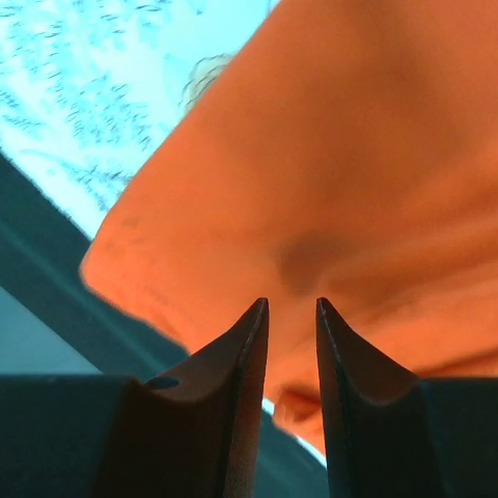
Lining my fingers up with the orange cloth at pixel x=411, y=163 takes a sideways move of 3.6 cm right.
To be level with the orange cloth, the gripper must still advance 1.8 cm.
